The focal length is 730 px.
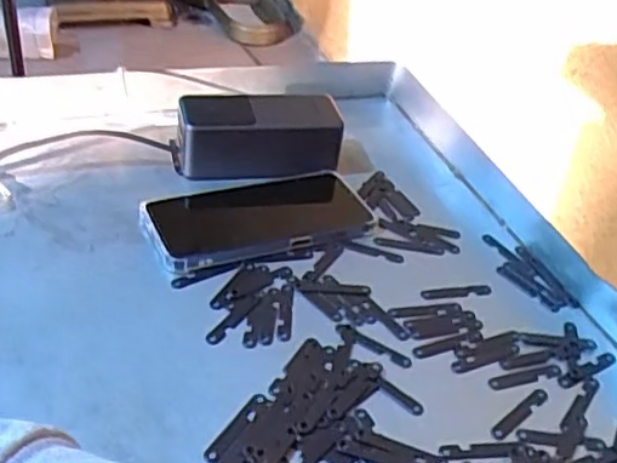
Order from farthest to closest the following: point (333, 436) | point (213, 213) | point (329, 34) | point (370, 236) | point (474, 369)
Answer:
point (329, 34) → point (213, 213) → point (370, 236) → point (474, 369) → point (333, 436)

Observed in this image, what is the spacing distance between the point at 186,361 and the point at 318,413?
8.4cm

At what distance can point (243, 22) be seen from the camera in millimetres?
2489

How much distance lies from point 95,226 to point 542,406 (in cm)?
31.9

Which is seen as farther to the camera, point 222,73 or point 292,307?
point 222,73

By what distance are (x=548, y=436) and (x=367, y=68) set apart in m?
0.395

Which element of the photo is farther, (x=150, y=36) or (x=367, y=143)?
(x=150, y=36)

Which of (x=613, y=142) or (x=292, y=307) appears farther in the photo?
(x=613, y=142)

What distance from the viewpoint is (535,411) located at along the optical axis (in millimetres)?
429

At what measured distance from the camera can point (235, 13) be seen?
2.516 meters

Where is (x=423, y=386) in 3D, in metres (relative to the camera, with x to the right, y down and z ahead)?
(0.069, 0.092, 0.436)

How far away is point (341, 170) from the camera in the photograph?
24.09 inches

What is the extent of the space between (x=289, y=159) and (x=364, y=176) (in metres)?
0.073

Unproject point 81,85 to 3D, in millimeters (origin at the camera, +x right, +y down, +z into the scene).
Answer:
(-192, -124, 612)

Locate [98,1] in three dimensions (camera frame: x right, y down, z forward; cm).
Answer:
(-69.8, -76.4, 240.8)

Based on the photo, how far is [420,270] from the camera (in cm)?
51.6

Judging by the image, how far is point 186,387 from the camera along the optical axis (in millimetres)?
410

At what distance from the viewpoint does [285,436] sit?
0.389 meters

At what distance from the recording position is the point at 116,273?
48.1 centimetres

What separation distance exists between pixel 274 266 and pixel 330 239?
2.02 inches

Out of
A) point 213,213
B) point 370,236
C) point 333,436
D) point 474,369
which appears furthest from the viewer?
point 213,213

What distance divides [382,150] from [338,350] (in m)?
0.263

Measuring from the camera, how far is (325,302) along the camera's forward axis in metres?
0.479
